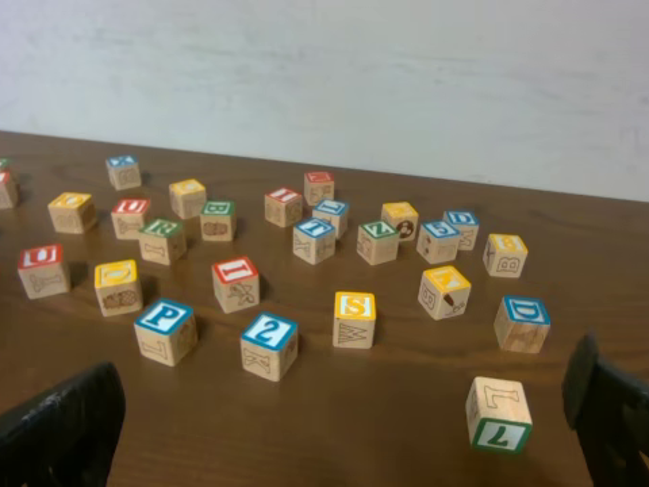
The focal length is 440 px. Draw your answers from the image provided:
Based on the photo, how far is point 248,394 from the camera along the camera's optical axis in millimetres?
292

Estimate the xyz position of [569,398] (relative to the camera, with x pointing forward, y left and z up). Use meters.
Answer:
(0.093, -0.054, -0.034)

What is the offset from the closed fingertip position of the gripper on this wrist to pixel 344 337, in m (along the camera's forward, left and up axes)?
(0.228, -0.011, -0.035)

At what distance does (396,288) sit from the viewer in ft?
1.283

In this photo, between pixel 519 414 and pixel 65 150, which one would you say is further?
pixel 65 150

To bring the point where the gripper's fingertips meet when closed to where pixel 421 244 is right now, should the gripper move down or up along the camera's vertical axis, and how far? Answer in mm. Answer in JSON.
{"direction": "up", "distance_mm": 34}

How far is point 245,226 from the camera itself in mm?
472

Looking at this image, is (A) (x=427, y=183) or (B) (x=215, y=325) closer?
(B) (x=215, y=325)

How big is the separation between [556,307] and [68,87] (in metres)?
0.679

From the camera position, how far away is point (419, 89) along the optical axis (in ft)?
1.806

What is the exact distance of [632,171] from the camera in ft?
1.829

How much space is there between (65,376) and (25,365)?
3.2cm

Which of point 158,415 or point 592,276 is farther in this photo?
point 592,276

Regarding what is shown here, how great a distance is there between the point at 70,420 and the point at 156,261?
1.137 feet

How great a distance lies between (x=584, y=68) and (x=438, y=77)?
171 mm

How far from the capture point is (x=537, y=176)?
583 mm

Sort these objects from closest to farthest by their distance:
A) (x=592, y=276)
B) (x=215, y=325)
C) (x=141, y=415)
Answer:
1. (x=141, y=415)
2. (x=215, y=325)
3. (x=592, y=276)

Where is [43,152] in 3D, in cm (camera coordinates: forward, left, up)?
(62.1, 39.0, 12.7)

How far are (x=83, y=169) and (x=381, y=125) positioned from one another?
1.296ft

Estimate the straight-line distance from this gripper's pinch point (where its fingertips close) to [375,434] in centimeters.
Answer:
19.6

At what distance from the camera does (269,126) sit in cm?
60.8

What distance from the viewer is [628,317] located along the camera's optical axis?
1.224 feet

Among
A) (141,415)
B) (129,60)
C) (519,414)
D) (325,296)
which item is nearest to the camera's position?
(519,414)

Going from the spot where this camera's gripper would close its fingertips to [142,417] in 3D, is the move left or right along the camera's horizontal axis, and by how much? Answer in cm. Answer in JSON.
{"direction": "left", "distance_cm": 11.6}

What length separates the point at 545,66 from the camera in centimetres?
51.3

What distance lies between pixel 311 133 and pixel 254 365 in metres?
0.384

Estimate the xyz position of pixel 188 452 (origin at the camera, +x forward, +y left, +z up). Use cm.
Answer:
(25.7, 7.9, -12.1)
